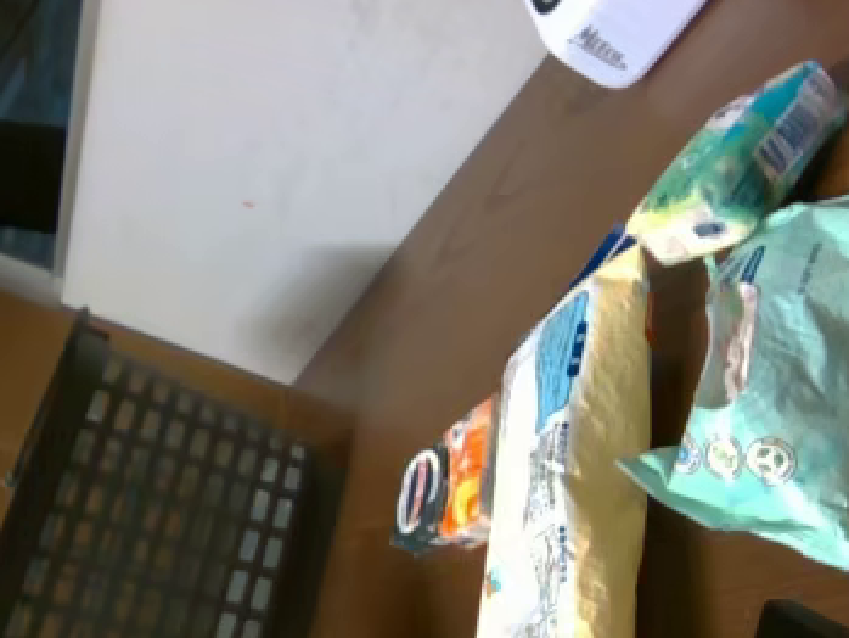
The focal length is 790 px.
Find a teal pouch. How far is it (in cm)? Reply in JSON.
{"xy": [760, 473], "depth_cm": 23.4}
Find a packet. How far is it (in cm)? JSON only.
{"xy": [728, 181], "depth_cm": 27.6}
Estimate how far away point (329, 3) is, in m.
0.608
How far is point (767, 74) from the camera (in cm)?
34.3
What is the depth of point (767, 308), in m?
0.245
